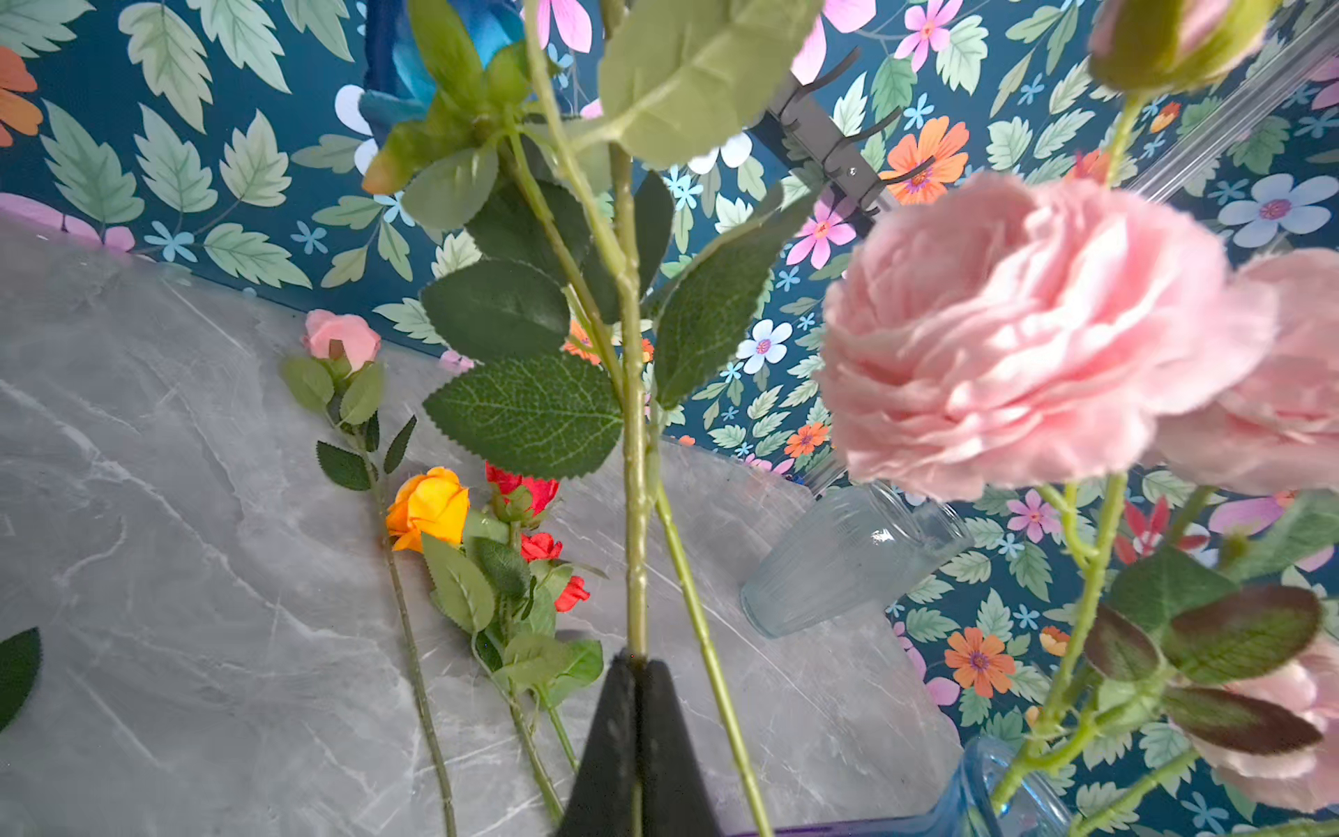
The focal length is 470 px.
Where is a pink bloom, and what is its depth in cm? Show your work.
Location: (1039, 318)
Endpoints: (1016, 178), (1071, 479)
Span in the image = √((1071 - 1016)² + (479 - 178)²) = 306 px
Actual span ≈ 5.5 cm
Distance from the camera = focal length · actual span / span in the image = 470 · 5.5 / 306 = 8.4 cm
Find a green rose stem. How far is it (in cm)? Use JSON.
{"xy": [1034, 759], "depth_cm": 18.6}
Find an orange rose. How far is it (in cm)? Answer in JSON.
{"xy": [429, 507], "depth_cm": 33.1}
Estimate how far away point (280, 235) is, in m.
0.417
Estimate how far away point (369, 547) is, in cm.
33.7
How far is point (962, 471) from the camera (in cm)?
9.7
